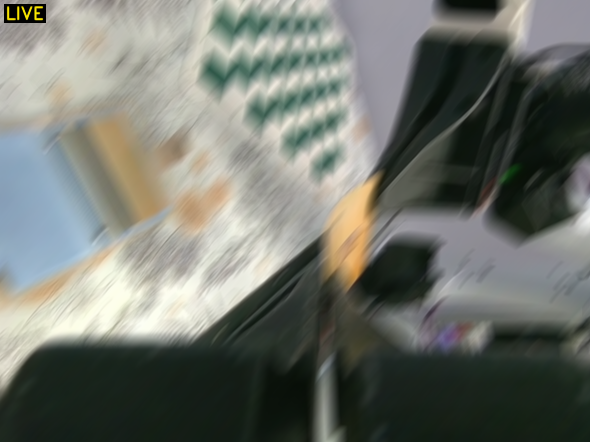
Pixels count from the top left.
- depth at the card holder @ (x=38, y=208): 10.8 inches.
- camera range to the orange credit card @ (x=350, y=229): 6.6 inches.
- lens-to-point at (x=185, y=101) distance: 16.0 inches.
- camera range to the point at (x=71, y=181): 11.6 inches.
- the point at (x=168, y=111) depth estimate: 15.3 inches.
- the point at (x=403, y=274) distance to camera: 19.5 inches.
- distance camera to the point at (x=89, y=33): 13.2 inches.
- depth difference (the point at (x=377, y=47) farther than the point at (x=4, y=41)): 18.4 inches.
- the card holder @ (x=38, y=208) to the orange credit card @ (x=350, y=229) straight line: 8.6 inches.
